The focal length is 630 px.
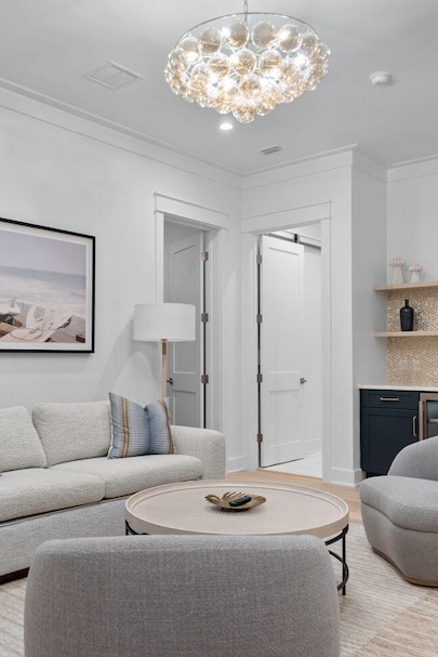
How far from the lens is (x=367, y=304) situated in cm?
565

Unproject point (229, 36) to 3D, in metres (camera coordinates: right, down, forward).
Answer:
(0.05, -1.29, 2.79)

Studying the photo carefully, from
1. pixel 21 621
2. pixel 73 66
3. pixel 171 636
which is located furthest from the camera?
pixel 73 66

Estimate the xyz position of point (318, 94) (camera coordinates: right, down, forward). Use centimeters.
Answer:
(67, -158, 432)

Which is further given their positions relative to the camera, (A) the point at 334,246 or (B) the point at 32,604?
(A) the point at 334,246

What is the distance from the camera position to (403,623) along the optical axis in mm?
2580

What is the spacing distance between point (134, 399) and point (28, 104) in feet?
7.63

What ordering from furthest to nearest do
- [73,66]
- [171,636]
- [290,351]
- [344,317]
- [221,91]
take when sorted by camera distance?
[290,351], [344,317], [73,66], [221,91], [171,636]

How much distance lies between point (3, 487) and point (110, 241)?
7.58 feet

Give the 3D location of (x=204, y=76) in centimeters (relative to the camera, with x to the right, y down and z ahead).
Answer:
(-7, -119, 298)

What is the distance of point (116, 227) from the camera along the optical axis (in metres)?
4.88

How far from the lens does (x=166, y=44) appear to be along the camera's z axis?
362cm

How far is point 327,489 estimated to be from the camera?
5.19 m

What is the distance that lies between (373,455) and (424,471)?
183 cm

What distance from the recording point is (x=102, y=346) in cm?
472

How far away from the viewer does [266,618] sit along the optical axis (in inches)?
49.1

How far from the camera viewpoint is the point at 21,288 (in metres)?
4.14

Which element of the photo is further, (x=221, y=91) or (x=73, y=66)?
(x=73, y=66)

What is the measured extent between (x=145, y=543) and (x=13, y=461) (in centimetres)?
258

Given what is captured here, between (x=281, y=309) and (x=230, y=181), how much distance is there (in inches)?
58.1

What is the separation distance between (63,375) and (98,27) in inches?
89.1

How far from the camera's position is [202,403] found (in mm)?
5921

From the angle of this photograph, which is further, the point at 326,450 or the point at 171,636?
the point at 326,450
